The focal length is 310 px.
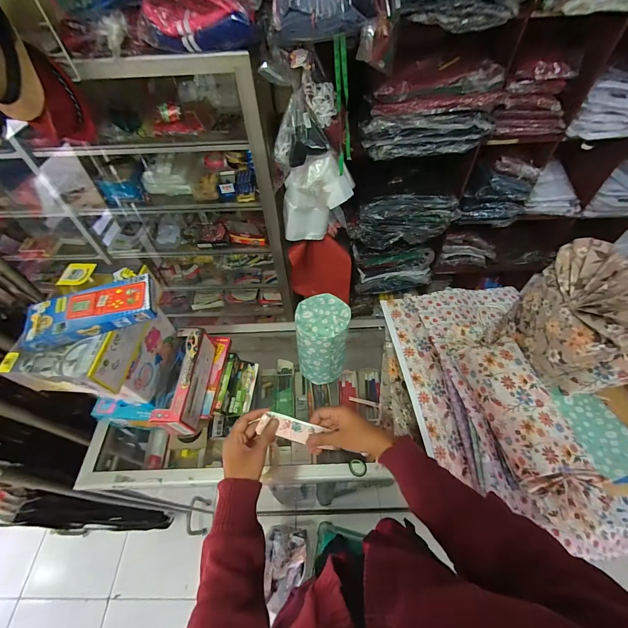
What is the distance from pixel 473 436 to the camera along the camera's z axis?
2.050ft

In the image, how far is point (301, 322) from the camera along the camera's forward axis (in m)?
0.605

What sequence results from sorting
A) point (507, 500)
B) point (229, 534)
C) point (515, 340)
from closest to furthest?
point (229, 534), point (507, 500), point (515, 340)

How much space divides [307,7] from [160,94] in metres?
0.648

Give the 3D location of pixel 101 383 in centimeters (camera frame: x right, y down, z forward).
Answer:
(-30.6, 10.0, 45.1)

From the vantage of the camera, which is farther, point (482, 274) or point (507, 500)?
point (482, 274)

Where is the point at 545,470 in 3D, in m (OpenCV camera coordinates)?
(0.390, 0.265, 0.528)

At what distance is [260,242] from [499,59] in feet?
3.174

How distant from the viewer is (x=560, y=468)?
530mm

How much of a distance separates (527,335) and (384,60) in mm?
708

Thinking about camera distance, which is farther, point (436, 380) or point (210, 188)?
point (210, 188)

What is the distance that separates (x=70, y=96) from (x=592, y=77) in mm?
1376

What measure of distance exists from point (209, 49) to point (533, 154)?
1.009 metres

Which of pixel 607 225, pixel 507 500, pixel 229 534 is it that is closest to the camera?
pixel 229 534

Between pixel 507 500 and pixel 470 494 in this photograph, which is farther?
pixel 507 500

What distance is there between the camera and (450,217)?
1207 mm

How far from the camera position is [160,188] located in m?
1.162

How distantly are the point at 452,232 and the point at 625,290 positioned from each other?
0.912 m

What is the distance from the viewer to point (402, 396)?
2.217ft

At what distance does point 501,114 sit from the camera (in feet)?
3.059

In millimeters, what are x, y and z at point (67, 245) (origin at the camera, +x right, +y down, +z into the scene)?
(-1185, -329, 1501)

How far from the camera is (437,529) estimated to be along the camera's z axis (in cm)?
35.9

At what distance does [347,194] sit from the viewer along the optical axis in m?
1.046
